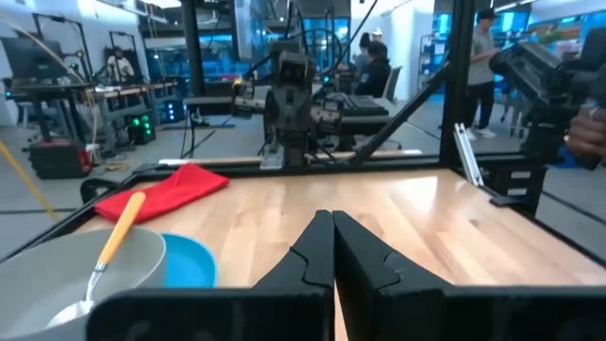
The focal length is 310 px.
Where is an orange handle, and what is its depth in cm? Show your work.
Position in the image: (137, 198)
Edge pixels: (102, 263), (141, 192)
Size in the image = √((141 − 102)² + (263 − 192)²) = 81 px
Actual size ≈ 9.3 cm
Distance from the camera = focal length × actual size / size in the image = 310 × 9.3 / 81 = 35.6 cm
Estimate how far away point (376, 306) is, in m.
0.06
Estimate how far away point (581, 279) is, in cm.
34.7
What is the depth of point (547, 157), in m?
0.72
